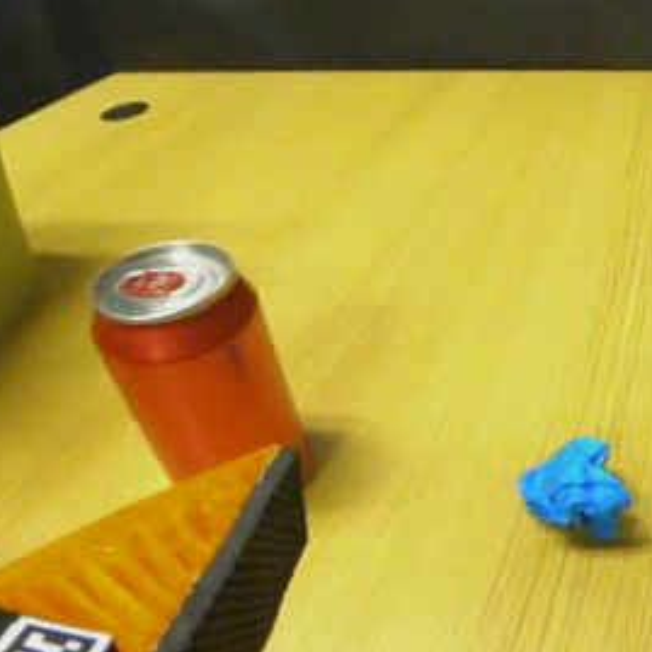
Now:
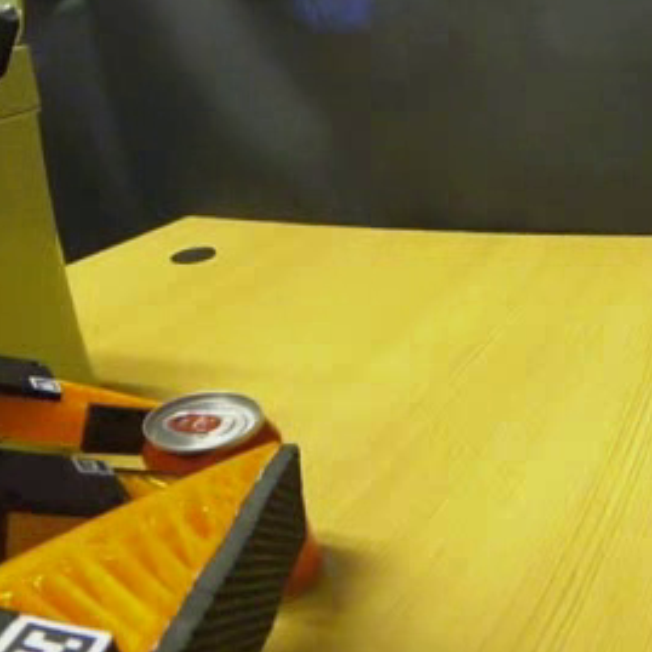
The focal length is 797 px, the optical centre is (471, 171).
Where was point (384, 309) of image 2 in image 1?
[337, 149]
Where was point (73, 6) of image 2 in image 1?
out of view
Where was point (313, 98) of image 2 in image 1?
out of view
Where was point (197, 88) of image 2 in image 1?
out of view
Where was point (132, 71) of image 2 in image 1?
out of view
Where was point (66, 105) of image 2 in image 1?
out of view
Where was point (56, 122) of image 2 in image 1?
out of view
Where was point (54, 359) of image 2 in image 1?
out of view
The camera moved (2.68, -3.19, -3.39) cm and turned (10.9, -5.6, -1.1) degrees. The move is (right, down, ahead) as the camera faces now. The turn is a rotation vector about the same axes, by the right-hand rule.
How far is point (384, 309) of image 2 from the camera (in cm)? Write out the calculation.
Match in image 1: (337, 149)
Lens distortion: too large to triangulate
Depth: about 62.4 cm
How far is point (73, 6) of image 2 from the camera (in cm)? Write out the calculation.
Match in image 1: out of view, so can't triangulate
Depth: about 102.6 cm
